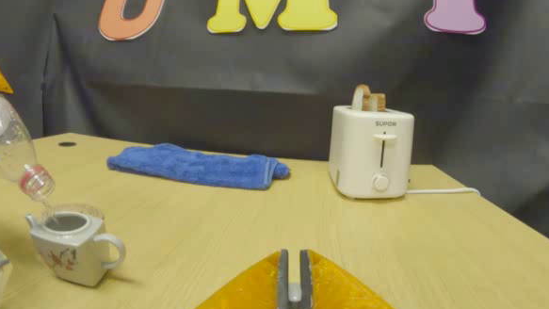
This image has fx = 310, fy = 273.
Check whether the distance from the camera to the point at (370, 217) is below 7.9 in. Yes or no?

No.

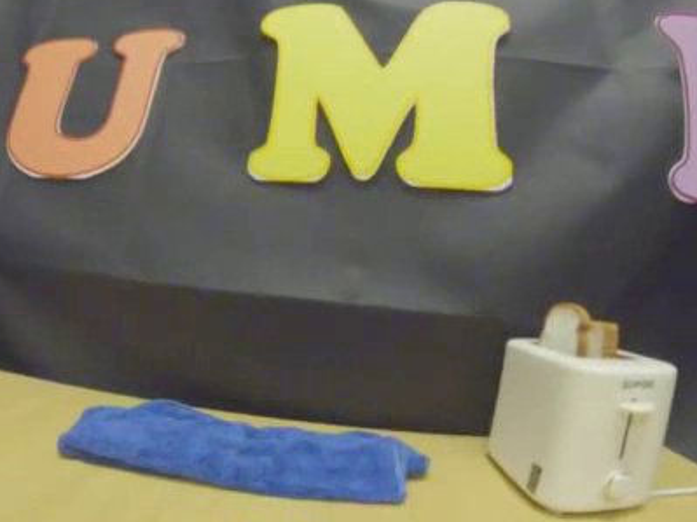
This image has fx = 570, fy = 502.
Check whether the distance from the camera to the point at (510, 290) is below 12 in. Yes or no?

No.

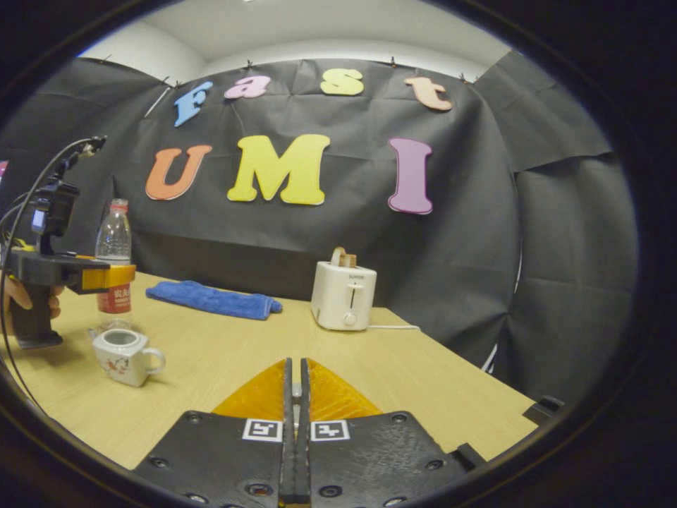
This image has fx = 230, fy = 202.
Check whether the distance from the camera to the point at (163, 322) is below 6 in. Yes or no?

No.

